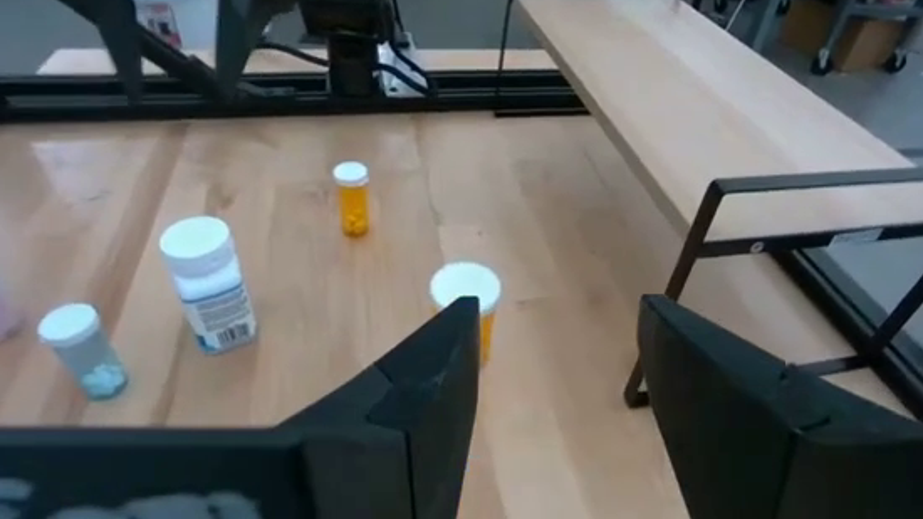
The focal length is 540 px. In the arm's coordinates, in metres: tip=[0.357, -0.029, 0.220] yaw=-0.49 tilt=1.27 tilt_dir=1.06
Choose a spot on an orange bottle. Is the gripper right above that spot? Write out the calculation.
Orange bottle: at (467, 279)
Going straight down, the gripper lands: below the image
Offset right in the image ≈ -0.025 m
Offset up in the image ≈ 0.177 m
Image right, in the arm's axes = (cos(yaw), sin(yaw)) = (cos(-0.49), sin(-0.49)) = (0.882, -0.471)
Image up, in the arm's axes = (-sin(yaw), cos(yaw)) = (0.471, 0.882)
Move = offset right × image right + offset up × image up = -0.025 × (0.882, -0.471) + 0.177 × (0.471, 0.882) = (0.061, 0.168) m
Goal = tip + move = (0.357, -0.029) + (0.061, 0.168) = (0.418, 0.139) m
Distance to move = √(0.061² + 0.168²) = 0.179 m
Lined up (within 0.02 m)? 0.179 ≥ 0.02, so no
